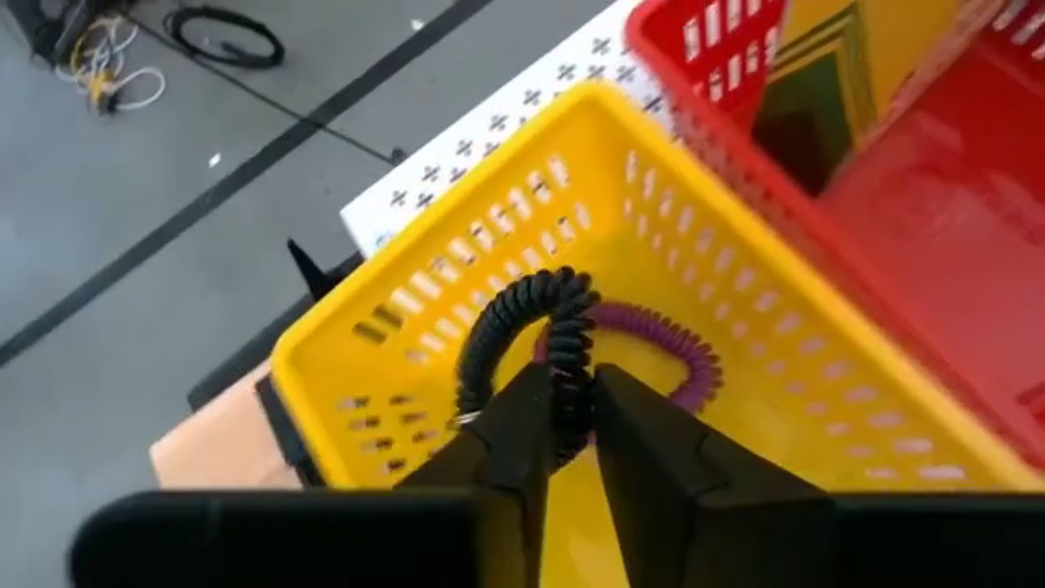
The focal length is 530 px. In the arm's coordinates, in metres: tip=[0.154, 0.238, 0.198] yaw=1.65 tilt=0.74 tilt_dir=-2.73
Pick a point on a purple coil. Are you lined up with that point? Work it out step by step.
Purple coil: pixel (670, 347)
Going straight down, the gripper lands at: (575, 390)
Offset right in the picture ≈ 0.019 m
Offset up in the picture ≈ 0.022 m
Picture right, in the arm's axes = (cos(yaw), sin(yaw)) = (cos(1.65), sin(1.65)) = (-0.079, 0.997)
Picture up, in the arm's axes = (-sin(yaw), cos(yaw)) = (-0.997, -0.079)
Move = offset right × picture right + offset up × picture up = 0.019 × (-0.079, 0.997) + 0.022 × (-0.997, -0.079) = (-0.023, 0.017) m
Goal = tip + move = (0.154, 0.238) + (-0.023, 0.017) = (0.131, 0.255) m
Distance to move = √((-0.023)² + 0.017²) = 0.029 m
Lined up (within 0.02 m)? 0.029 ≥ 0.02, so no
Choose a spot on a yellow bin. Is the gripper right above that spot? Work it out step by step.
Yellow bin: pixel (368, 351)
Going straight down, the gripper lands at: (575, 390)
Offset right in the picture ≈ -0.066 m
Offset up in the picture ≈ 0.018 m
Picture right, in the arm's axes = (cos(yaw), sin(yaw)) = (cos(1.65), sin(1.65)) = (-0.079, 0.997)
Picture up, in the arm's axes = (-sin(yaw), cos(yaw)) = (-0.997, -0.079)
Move = offset right × picture right + offset up × picture up = -0.066 × (-0.079, 0.997) + 0.018 × (-0.997, -0.079) = (-0.013, -0.067) m
Goal = tip + move = (0.154, 0.238) + (-0.013, -0.067) = (0.141, 0.171) m
Distance to move = √((-0.013)² + (-0.067)²) = 0.068 m
Lined up (within 0.02 m)? 0.068 ≥ 0.02, so no
